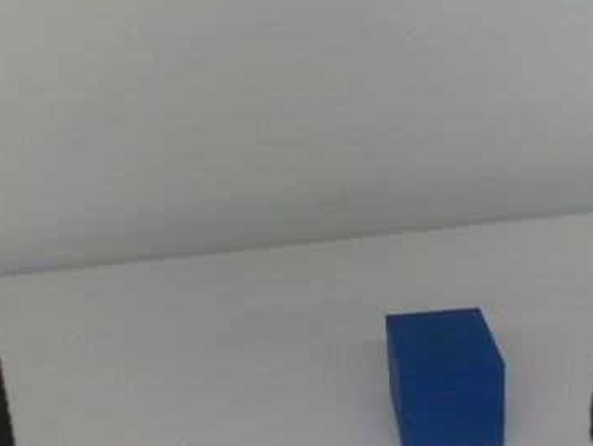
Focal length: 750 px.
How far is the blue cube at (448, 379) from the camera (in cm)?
35.2
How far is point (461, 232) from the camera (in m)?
0.59
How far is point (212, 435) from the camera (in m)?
0.40
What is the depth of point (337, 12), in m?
0.57
